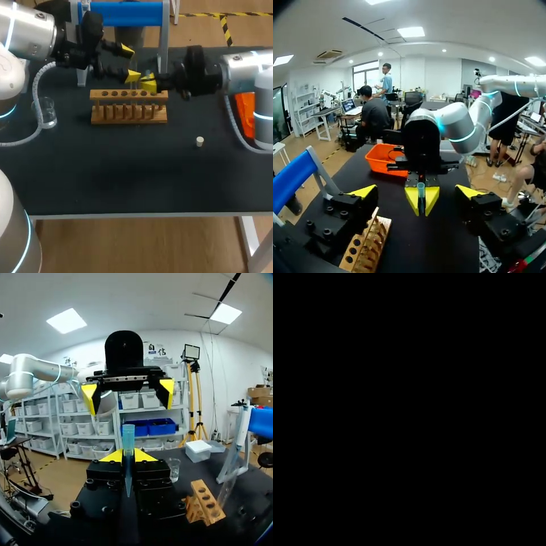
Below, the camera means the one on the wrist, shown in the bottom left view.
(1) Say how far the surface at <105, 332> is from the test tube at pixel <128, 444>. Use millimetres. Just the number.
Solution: 2801
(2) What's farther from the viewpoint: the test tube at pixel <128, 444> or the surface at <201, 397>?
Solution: surface at <201, 397>
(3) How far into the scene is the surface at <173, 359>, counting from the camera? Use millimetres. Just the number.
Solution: 2255
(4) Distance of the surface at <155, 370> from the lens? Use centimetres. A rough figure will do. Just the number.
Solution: 18
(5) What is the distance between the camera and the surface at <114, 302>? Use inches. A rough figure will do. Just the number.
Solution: 52
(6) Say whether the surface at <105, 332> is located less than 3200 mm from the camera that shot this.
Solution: yes
